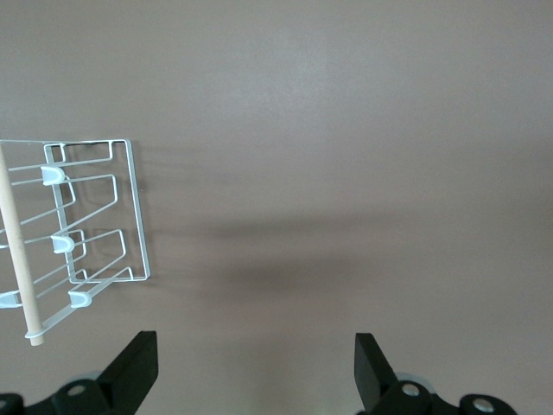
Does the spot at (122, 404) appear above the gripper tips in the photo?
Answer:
no
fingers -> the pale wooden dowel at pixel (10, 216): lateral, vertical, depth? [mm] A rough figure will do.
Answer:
left by 287, then up by 38, then forward by 206
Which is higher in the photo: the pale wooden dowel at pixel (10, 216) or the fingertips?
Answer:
the pale wooden dowel at pixel (10, 216)
